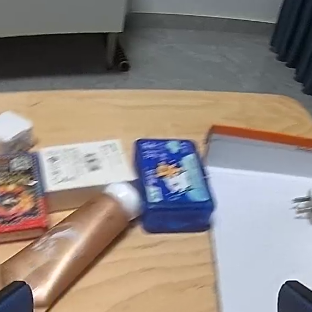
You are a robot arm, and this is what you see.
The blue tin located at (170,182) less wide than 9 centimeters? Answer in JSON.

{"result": true}

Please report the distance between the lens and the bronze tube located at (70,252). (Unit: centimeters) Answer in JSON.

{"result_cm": 29}

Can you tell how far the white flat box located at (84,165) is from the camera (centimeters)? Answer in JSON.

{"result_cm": 35}

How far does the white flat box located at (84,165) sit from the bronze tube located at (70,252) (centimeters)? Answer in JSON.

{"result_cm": 9}

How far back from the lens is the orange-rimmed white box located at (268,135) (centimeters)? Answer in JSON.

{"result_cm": 38}

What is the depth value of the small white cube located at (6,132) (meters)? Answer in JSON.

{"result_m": 0.36}

